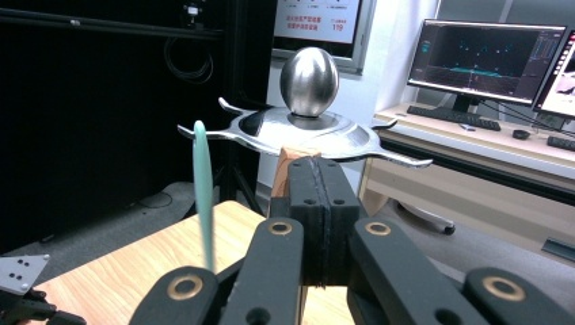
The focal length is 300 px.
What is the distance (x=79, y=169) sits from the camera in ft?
4.33

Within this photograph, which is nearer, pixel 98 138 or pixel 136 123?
pixel 98 138

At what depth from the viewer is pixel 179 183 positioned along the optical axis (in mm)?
2024

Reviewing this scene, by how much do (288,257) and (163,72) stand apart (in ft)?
5.25

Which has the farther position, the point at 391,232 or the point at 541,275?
the point at 541,275

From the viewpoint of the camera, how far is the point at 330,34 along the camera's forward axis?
1.45m

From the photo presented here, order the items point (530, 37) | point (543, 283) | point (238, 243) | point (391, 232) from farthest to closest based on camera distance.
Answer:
point (543, 283) > point (530, 37) > point (238, 243) > point (391, 232)

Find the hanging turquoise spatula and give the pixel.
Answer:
(202, 197)

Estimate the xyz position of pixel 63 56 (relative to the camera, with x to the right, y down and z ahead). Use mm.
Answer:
(-853, -411, 1116)

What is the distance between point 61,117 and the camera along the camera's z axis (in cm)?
118.8

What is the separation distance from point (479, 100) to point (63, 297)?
2.06 meters

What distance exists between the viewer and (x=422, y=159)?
1062 mm

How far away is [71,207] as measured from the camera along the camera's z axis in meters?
1.35

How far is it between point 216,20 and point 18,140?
3.221 feet

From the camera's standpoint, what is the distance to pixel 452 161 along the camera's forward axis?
1.00m

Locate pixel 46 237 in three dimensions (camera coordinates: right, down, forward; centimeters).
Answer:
(-107.8, 33.5, 131.4)

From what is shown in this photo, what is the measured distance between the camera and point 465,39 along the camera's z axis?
4.792 feet

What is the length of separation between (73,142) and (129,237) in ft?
1.75

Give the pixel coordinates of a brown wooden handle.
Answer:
(288,157)
